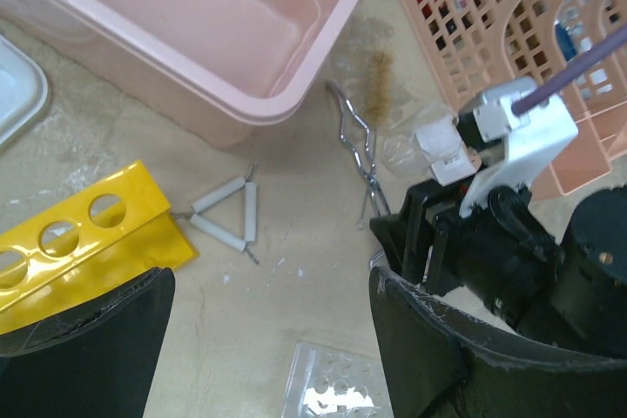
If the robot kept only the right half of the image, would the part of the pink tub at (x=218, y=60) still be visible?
No
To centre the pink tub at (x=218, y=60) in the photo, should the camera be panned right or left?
Left
